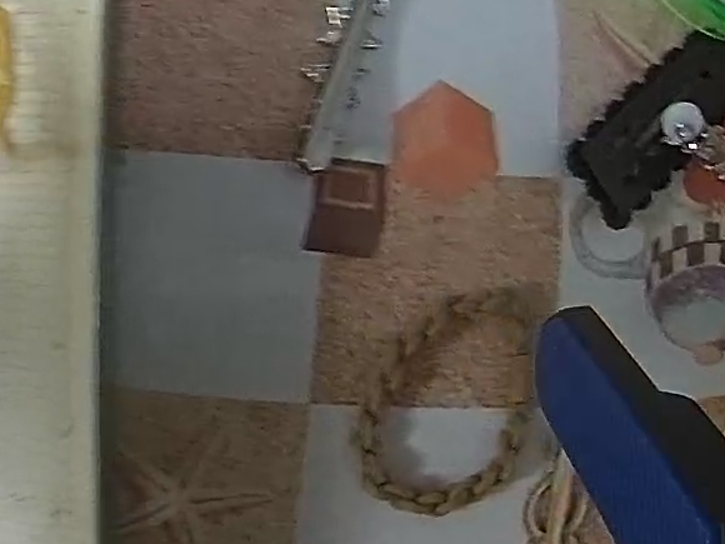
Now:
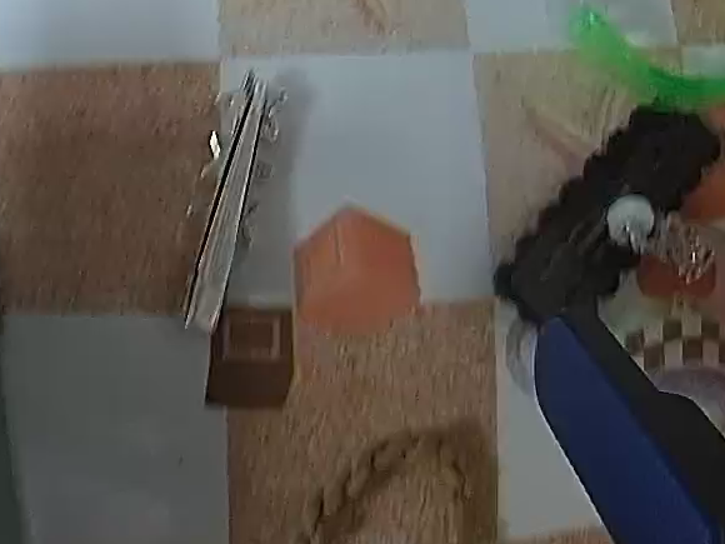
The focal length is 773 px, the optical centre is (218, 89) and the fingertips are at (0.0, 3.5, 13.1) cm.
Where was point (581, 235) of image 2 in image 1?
[640, 131]
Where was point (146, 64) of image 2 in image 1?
out of view
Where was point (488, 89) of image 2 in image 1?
out of view
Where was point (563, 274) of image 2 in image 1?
[623, 160]
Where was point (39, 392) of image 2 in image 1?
[150, 225]
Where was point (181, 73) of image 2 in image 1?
out of view
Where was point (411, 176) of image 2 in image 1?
[496, 64]
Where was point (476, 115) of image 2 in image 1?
[554, 19]
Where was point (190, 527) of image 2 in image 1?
[277, 366]
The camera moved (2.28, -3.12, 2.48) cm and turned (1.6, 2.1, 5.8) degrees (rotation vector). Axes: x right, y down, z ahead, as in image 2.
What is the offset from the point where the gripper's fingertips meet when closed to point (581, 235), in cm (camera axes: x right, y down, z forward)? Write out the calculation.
Match in image 1: (640, 131)
Lens distortion: too large to triangulate
Estimated depth ≈ 17.2 cm
Right of the camera ≈ 8.9 cm
Down from the camera ≈ 3.6 cm
From the fingertips = (right, down, depth) - fingertips = (8.9, 3.6, 17.2) - (0.0, 3.5, 13.1) = (8.9, 0.1, 4.1) cm
If I closed now, would that point be between the fingertips? no
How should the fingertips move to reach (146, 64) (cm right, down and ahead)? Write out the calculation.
Match in image 1: out of view, so can't triangulate
Estimated depth ≈ 20.1 cm
Right of the camera = (x - centre x) · depth / focal length = (146 - 218) · 20.1 / 773 = -1.9 cm
Down from the camera = (y - centre y) · depth / focal length = (64 - 89) · 20.1 / 773 = -0.7 cm
From the fingertips = (right, down, depth) - fingertips = (-1.9, -0.7, 20.1) - (0.0, 3.5, 13.1) = (-1.9, -4.2, 7.0) cm
If I closed now, would that point be between the fingertips? no
